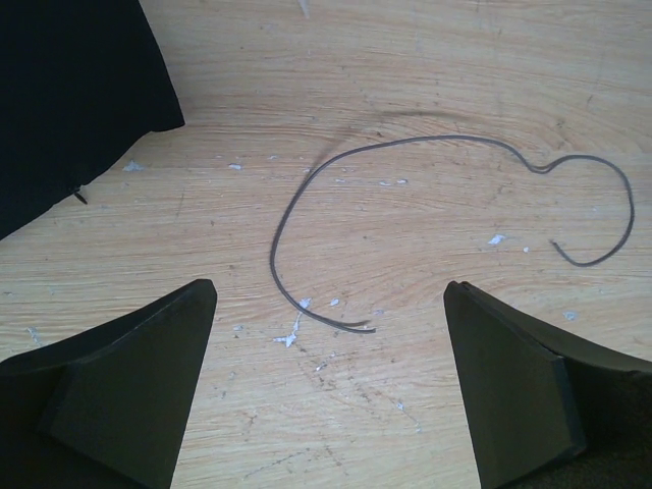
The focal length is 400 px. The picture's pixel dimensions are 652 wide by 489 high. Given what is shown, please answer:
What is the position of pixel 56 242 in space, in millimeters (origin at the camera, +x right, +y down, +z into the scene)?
(-171, -2, 250)

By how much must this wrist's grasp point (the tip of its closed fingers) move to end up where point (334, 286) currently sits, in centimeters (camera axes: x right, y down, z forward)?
(1.2, 1.4, 16.0)

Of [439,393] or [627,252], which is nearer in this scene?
[439,393]

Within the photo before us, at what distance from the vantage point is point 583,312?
39.2 cm

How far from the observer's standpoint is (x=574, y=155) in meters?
0.381

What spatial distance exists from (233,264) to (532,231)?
0.272m

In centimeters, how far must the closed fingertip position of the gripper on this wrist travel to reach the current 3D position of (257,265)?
14.8

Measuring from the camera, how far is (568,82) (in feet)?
1.231

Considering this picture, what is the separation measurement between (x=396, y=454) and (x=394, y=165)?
0.790ft

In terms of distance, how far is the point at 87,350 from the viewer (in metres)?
0.080

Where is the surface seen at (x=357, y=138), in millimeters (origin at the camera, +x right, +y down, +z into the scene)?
(24, -84, 311)

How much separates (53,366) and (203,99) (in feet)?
0.796

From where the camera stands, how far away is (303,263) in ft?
0.988

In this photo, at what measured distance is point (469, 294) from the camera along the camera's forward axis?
12.3 centimetres

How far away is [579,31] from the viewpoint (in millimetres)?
376

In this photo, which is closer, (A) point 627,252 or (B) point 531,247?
(B) point 531,247

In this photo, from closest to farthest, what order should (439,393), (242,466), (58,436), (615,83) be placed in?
(58,436) < (242,466) < (439,393) < (615,83)

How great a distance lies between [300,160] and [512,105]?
0.677ft

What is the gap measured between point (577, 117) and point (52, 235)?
45.0 cm

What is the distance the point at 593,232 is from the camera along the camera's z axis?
392 mm

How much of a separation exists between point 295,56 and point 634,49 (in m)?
0.353

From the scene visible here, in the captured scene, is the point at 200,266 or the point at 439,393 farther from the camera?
the point at 439,393

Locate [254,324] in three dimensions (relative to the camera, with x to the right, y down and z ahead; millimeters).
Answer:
(-53, 58, 292)

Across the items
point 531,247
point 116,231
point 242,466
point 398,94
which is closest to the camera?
point 116,231

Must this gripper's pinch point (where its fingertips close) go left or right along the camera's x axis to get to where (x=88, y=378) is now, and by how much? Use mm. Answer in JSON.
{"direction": "left", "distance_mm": 38}

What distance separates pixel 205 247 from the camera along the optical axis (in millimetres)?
279

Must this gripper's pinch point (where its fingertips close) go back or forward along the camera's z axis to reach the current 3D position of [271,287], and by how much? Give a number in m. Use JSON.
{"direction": "forward", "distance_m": 0.145}
